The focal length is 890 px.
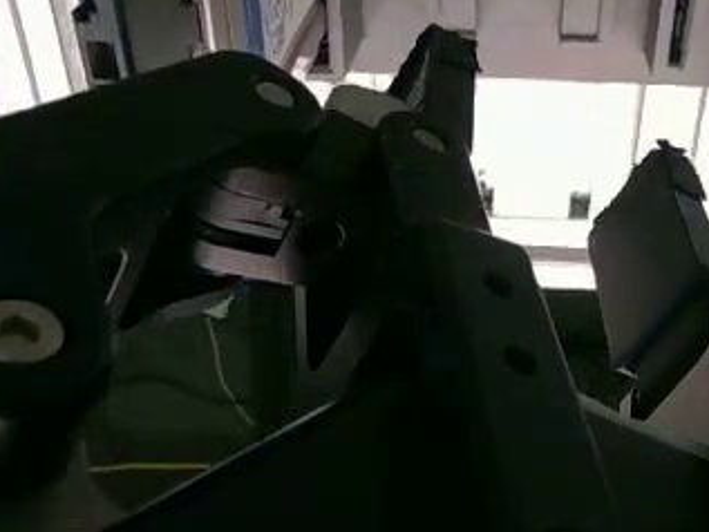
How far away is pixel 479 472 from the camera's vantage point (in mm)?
69

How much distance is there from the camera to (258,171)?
0.105 m

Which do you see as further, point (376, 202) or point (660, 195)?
point (660, 195)

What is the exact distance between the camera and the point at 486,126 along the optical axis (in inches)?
13.52

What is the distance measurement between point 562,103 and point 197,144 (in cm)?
26.1

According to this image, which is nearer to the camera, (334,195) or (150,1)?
(334,195)

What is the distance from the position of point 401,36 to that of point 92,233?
0.252 meters

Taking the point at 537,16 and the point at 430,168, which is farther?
the point at 537,16

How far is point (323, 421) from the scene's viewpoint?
79mm

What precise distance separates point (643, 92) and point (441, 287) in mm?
268

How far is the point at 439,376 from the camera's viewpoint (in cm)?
8.0

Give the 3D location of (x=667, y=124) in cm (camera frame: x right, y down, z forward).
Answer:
(12.1, -5.5, 33.0)

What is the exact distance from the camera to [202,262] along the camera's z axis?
0.345ft

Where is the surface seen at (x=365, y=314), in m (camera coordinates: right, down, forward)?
(0.001, 0.005, 0.099)

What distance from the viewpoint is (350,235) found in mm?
109

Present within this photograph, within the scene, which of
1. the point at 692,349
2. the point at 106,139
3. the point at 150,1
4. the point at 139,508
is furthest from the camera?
the point at 150,1

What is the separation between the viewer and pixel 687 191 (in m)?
0.136

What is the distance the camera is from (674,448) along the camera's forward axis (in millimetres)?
87

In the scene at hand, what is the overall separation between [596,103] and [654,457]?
0.265 m

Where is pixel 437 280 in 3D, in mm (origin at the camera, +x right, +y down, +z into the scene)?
(8, 1, 86)

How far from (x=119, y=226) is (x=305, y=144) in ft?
0.092

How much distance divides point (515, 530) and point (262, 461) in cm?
2.1

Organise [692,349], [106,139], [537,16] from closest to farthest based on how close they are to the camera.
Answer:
[106,139] → [692,349] → [537,16]
